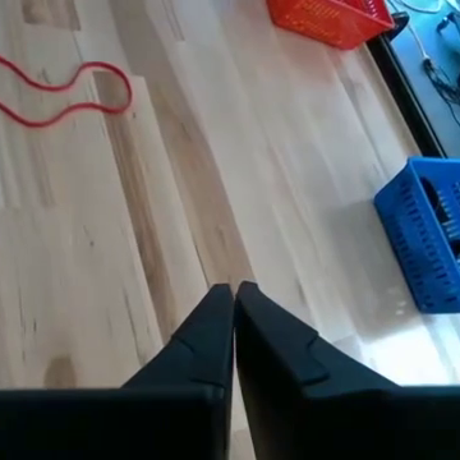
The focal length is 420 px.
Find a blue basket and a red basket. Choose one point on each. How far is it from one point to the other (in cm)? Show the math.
Blue basket: at (410, 203), depth ≈ 38.7 cm
Red basket: at (341, 23), depth ≈ 47.7 cm
Gap in the image plane ≈ 21.7 cm
Depth gap = 47.7 - 38.7 = 9.0 cm
Straight-line distance = sqrt(gap in the image plane^2 + depth gap^2) = sqrt(21.7^2 + 9.0^2) = 23.5 cm
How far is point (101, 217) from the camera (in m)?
0.276
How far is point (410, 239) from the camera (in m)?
0.391
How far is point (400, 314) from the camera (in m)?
0.380
